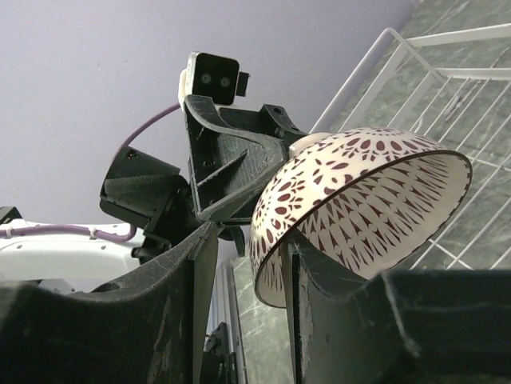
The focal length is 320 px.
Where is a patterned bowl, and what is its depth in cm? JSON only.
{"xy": [368, 192], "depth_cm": 19.0}
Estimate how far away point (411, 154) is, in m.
0.112
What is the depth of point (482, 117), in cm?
35.1
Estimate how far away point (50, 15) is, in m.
0.546
